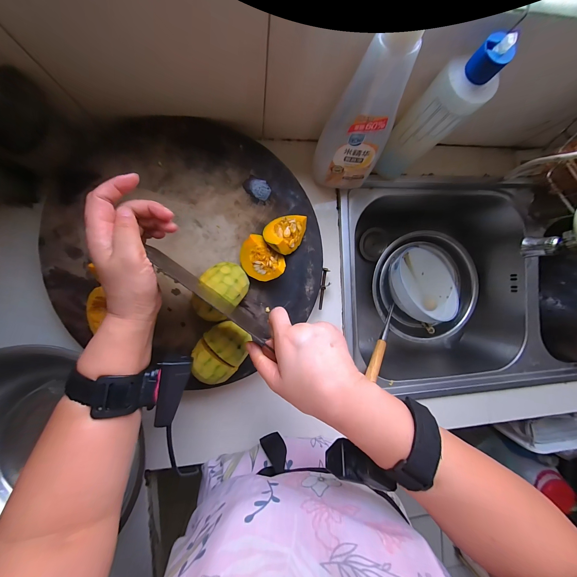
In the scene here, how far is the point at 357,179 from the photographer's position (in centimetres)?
41.2

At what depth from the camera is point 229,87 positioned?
0.425 metres

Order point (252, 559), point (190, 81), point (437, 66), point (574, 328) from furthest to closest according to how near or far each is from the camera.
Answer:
point (574, 328)
point (190, 81)
point (437, 66)
point (252, 559)

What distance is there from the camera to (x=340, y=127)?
0.327 metres

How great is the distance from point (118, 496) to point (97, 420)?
0.254 feet

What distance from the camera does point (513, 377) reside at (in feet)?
1.668

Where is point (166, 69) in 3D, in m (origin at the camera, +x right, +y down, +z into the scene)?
(-0.181, -0.325, 0.371)

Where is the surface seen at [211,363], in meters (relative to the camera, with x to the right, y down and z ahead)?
(-0.101, 0.098, 0.327)

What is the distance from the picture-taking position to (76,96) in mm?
318

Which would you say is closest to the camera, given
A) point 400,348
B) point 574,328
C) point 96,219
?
point 96,219

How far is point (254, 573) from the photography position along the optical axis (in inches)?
7.01

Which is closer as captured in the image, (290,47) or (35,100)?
(35,100)

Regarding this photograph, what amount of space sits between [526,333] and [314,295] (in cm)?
48.1

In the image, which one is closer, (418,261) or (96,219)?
(96,219)

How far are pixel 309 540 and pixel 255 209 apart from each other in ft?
1.248

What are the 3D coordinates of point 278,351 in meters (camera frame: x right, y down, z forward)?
(-0.010, 0.060, 0.237)

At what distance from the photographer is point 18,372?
0.357m

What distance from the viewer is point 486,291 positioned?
593 millimetres

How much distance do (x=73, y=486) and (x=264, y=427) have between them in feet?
0.995

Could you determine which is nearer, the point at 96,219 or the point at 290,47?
the point at 96,219

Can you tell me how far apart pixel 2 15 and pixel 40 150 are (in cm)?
13.5

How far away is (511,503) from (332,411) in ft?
0.477

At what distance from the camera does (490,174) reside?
498 mm
